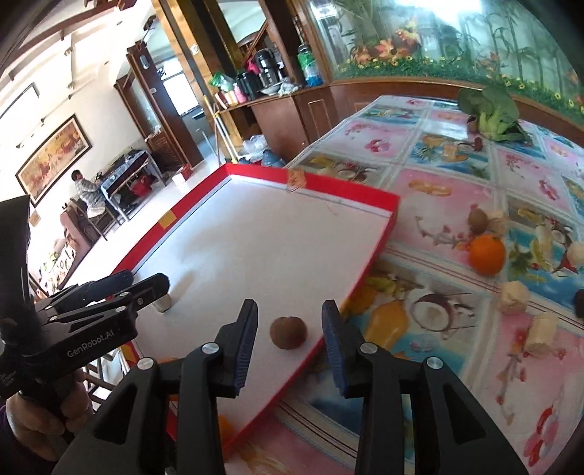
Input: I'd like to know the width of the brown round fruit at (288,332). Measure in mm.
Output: 25 mm
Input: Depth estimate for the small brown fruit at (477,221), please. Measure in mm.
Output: 149 mm
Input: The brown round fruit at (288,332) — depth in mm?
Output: 137 mm
